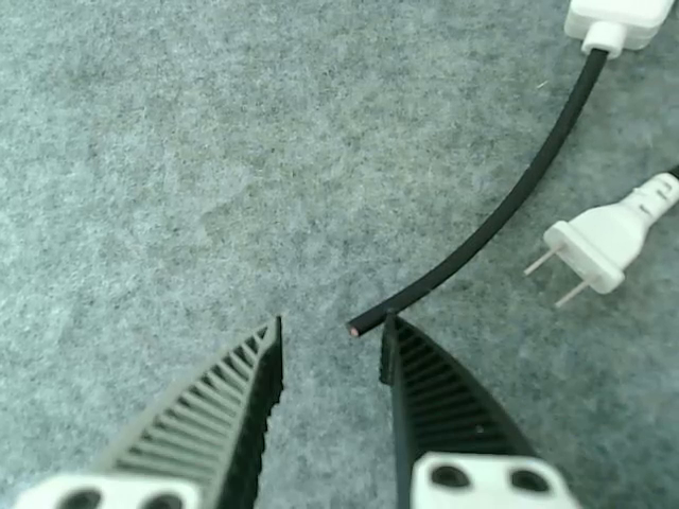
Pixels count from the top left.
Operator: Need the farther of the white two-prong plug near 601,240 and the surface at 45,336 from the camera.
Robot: The surface at 45,336 is the more distant one.
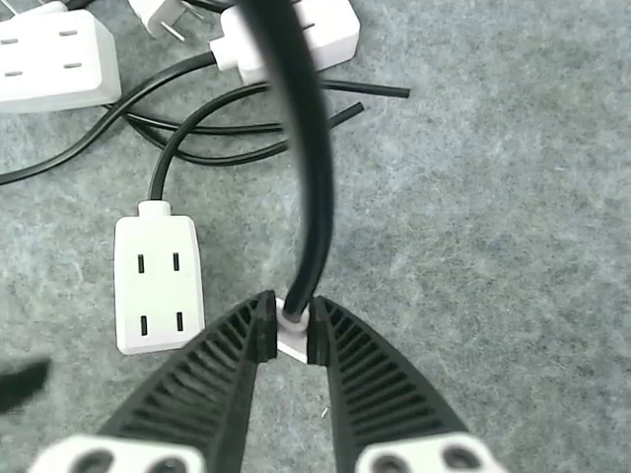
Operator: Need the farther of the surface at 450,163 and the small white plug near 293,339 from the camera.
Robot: The surface at 450,163 is the more distant one.
